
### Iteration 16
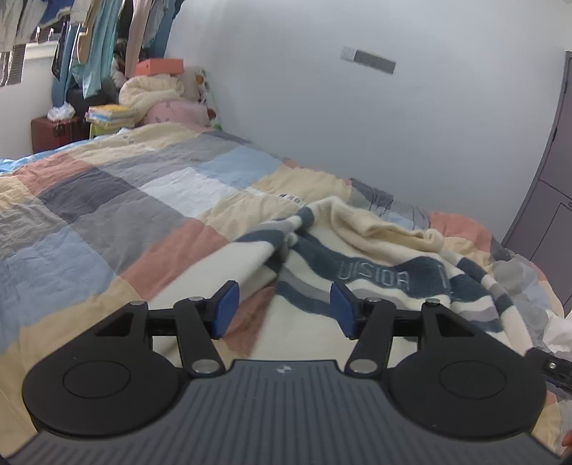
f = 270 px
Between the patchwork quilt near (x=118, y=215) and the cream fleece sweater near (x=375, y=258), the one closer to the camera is the patchwork quilt.

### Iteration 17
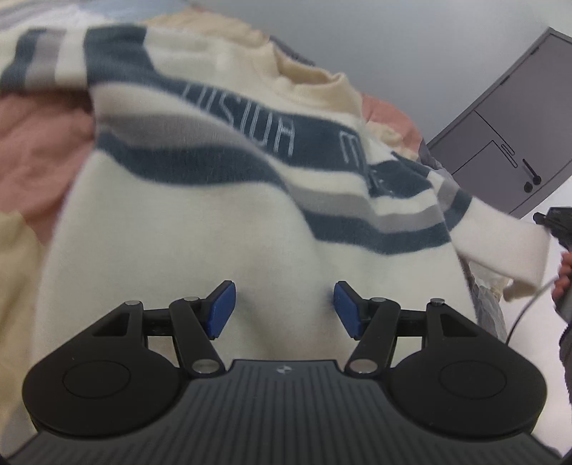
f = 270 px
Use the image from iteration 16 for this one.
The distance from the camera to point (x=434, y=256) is 48cm.
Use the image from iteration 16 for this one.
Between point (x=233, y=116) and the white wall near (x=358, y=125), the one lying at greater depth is point (x=233, y=116).
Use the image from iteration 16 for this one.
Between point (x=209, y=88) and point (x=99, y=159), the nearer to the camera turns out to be point (x=99, y=159).
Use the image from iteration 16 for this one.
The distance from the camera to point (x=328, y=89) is 164cm.
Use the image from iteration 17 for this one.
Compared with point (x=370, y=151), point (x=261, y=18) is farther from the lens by 83cm.
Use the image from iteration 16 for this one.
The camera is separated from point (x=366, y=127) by 167cm.
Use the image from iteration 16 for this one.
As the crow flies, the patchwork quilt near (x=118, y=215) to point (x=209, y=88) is 183cm.
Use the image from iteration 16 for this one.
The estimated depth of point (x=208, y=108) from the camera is 186cm.
